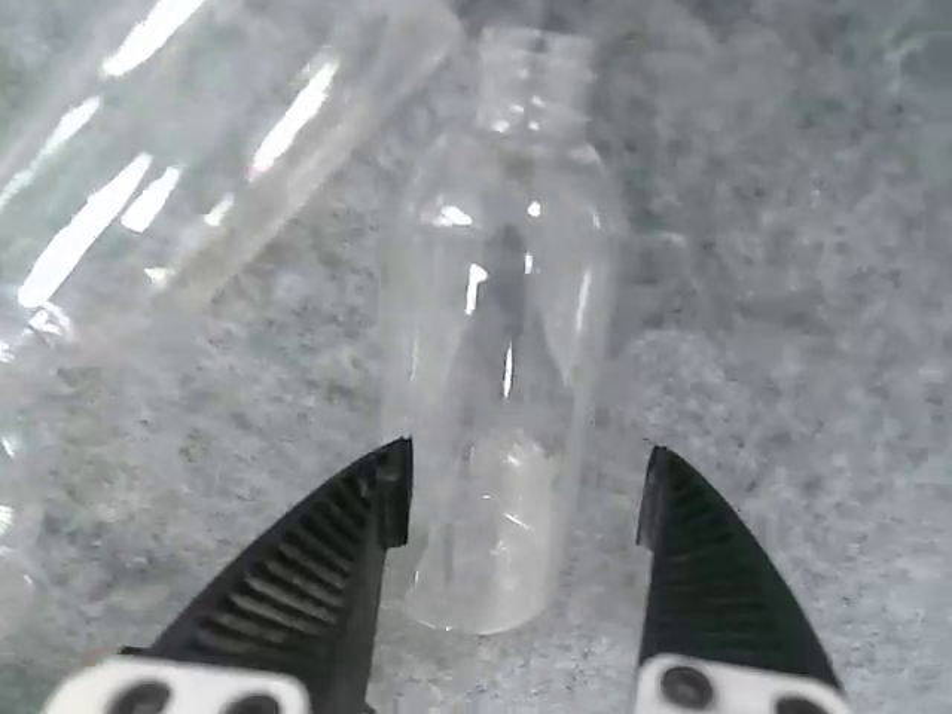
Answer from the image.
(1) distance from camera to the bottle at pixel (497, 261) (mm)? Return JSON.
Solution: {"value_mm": 145}
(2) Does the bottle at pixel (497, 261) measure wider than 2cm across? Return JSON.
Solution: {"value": true}
